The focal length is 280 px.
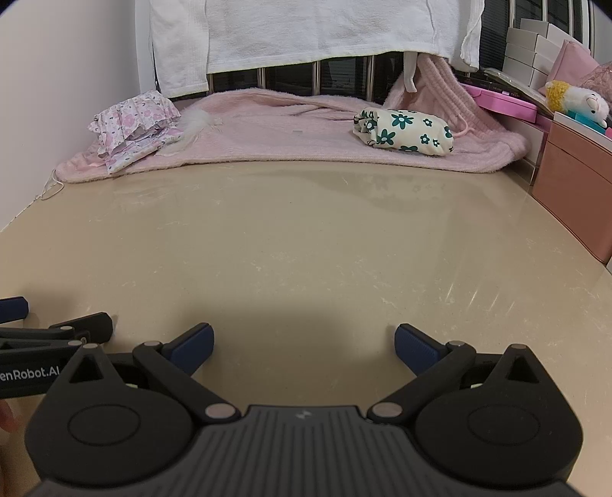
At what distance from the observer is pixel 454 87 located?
44.4cm

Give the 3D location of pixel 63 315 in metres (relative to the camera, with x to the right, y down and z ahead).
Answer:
(-0.191, 0.044, 0.164)

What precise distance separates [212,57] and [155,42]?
150mm

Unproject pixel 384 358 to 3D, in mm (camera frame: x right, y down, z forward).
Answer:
(44, 55, 150)

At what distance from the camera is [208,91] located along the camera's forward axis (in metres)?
0.55

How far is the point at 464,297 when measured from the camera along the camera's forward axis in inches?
7.24

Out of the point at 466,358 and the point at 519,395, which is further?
the point at 466,358

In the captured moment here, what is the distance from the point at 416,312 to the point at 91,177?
507mm

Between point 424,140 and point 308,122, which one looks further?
point 308,122

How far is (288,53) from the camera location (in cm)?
50.2

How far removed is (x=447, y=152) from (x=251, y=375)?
16.10 inches

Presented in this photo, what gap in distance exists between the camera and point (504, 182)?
36.8cm

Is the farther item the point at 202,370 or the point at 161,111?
the point at 161,111

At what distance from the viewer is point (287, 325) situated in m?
0.17

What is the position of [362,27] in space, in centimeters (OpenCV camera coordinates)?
(11.6, -46.8, 43.1)

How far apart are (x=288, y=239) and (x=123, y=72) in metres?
0.77

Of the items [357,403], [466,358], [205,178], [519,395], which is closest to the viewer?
[519,395]

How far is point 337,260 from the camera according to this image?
0.710ft

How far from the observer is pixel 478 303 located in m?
0.18

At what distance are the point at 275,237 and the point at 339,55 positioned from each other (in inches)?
18.57

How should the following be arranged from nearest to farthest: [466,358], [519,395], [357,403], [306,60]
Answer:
[519,395]
[466,358]
[357,403]
[306,60]

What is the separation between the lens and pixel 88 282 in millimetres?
193

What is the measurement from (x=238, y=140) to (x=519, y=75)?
655 mm
